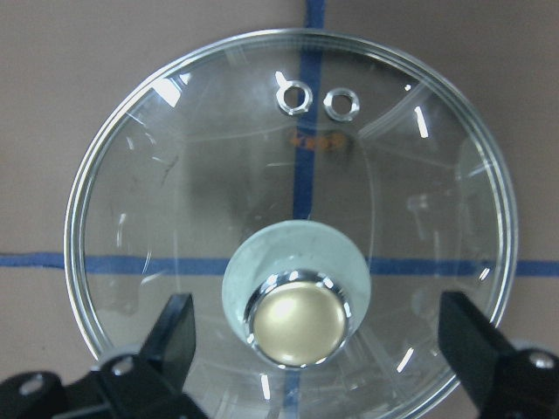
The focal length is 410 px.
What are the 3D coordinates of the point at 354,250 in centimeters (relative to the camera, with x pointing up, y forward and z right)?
(-2.0, 19.0, 3.1)

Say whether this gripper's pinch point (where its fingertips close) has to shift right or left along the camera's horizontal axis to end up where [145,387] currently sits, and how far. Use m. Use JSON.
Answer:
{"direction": "left", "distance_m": 0.043}

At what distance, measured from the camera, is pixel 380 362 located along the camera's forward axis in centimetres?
24.0

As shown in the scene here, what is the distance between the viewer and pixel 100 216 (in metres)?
0.211

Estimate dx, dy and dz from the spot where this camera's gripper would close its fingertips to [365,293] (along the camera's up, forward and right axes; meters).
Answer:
(-0.002, 0.033, 0.026)

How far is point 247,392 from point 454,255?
14.3cm

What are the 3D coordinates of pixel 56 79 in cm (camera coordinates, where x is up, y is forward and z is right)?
(6.1, 19.3, -10.9)

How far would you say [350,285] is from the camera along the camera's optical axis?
17.3 cm

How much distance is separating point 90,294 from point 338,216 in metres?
0.141

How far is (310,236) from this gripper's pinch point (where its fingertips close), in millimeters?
32

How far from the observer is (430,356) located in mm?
240

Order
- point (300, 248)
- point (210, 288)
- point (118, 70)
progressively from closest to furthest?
point (300, 248) < point (118, 70) < point (210, 288)

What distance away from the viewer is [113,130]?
200 millimetres

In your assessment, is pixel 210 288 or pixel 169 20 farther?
pixel 210 288

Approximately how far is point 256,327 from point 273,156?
0.087m

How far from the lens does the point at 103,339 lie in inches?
8.99

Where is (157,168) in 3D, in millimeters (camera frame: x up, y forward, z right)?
(20, 205, -65)

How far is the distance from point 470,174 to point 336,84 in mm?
84

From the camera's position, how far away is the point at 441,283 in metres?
0.228

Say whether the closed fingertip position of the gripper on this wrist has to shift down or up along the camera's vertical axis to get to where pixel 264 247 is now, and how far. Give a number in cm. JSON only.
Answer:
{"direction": "up", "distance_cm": 2.1}

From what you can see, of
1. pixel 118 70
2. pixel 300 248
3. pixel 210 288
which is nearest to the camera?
pixel 300 248

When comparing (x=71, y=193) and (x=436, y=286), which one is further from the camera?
(x=436, y=286)

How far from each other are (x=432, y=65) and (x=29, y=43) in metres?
0.190

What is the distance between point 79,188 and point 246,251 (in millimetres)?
94

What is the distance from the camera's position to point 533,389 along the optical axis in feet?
0.293

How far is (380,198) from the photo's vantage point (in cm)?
21.4

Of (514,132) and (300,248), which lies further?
(514,132)
